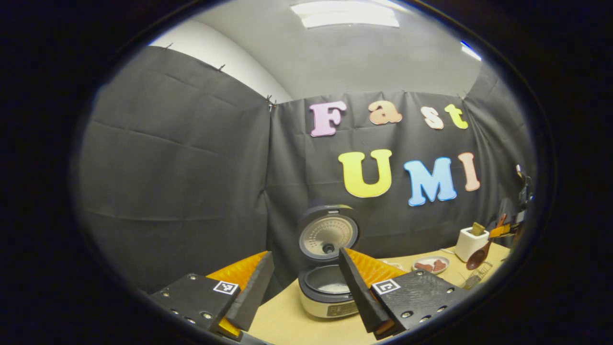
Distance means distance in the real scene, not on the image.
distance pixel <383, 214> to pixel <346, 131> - 0.708 m
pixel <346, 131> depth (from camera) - 1.068 m
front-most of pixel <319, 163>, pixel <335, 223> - pixel <335, 223>
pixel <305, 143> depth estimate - 1.132 m
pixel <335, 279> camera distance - 0.438 m
